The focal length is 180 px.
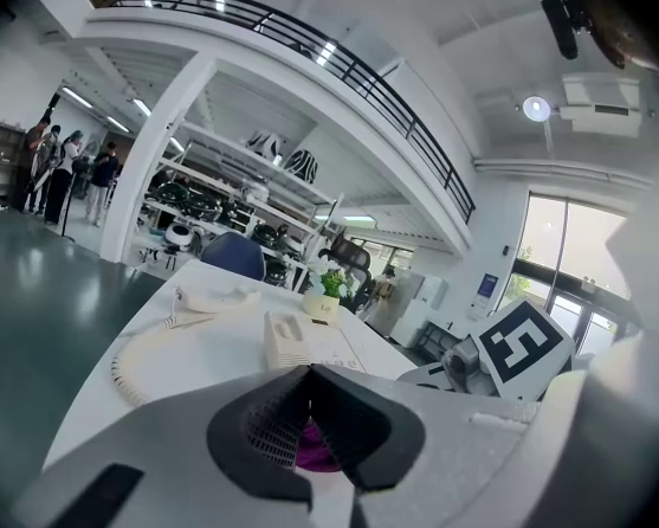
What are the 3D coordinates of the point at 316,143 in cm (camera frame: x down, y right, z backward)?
(-190.6, -17.0, -255.7)

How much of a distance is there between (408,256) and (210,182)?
4.62 m

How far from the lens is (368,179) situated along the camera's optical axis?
10.256 feet

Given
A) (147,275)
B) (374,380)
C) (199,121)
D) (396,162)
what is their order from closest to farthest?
(374,380), (147,275), (396,162), (199,121)

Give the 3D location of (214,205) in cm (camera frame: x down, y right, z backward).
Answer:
(-63.8, -119.2, -162.5)

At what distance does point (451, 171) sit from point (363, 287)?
3.23m

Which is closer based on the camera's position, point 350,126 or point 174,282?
point 174,282

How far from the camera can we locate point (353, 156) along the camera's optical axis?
8.619 ft

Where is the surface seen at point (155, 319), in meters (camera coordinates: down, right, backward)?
(0.079, -0.255, -0.186)

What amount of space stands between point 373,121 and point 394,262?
3.78m

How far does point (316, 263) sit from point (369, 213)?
170.57 inches

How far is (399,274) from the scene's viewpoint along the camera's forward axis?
14.144 ft

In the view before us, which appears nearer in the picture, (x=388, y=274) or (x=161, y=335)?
(x=161, y=335)

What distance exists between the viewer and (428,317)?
3486mm

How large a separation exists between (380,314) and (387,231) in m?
2.52

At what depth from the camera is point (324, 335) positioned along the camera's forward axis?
0.976ft

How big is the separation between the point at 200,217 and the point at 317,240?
1.27 meters

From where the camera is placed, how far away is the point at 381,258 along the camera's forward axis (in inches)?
206.56

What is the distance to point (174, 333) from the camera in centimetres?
19.3

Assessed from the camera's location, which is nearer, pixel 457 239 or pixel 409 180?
pixel 409 180

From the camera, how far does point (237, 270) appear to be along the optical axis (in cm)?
109.5

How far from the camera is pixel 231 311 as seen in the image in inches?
13.07

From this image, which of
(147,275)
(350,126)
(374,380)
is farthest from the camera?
(350,126)
